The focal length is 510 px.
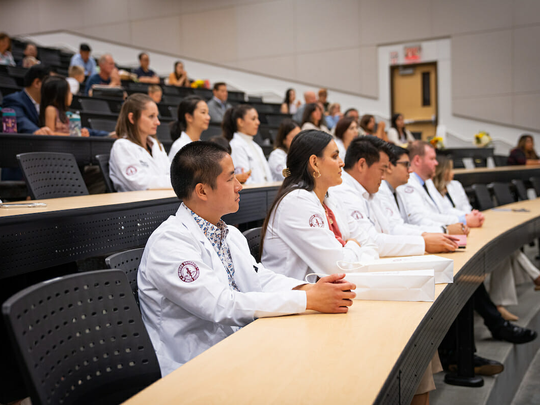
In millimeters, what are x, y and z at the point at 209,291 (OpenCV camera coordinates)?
(-165, 245, 1408)

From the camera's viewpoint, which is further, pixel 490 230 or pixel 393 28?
pixel 393 28

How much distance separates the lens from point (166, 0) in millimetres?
11804

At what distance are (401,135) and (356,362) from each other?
7.88 meters

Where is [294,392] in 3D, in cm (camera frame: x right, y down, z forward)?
(5, 36, 96)

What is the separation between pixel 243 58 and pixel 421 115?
405 cm

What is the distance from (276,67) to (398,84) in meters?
2.62

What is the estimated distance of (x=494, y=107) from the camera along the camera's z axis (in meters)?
9.34

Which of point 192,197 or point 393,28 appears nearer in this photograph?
point 192,197

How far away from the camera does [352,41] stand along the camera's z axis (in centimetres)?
1028

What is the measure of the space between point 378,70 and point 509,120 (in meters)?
2.65

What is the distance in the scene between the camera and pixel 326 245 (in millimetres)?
1913

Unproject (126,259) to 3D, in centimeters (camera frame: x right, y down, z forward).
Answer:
(-42, 17, 152)

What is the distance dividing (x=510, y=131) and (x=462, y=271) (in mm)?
8322

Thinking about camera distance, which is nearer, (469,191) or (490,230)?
(490,230)

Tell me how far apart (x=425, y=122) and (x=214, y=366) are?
9736 millimetres

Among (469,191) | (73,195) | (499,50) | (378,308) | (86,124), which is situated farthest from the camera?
(499,50)

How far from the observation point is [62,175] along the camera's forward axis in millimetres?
2857

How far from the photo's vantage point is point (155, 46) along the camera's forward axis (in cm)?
1197

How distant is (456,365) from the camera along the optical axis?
2.74 metres

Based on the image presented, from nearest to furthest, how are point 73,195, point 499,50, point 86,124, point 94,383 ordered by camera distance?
point 94,383 < point 73,195 < point 86,124 < point 499,50

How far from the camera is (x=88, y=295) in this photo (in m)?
1.14

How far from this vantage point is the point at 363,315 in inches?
57.0
